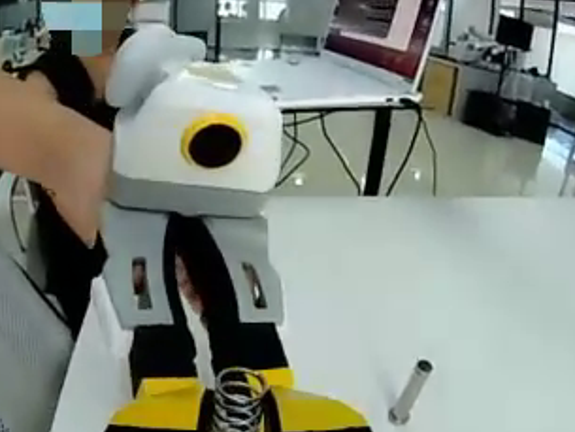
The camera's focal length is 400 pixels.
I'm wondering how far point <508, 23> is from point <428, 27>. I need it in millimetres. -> 4480
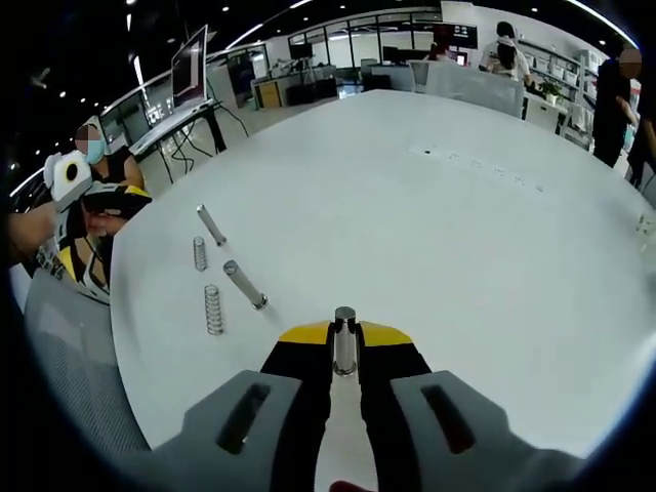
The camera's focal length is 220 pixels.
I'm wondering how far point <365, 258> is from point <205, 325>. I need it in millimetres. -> 178
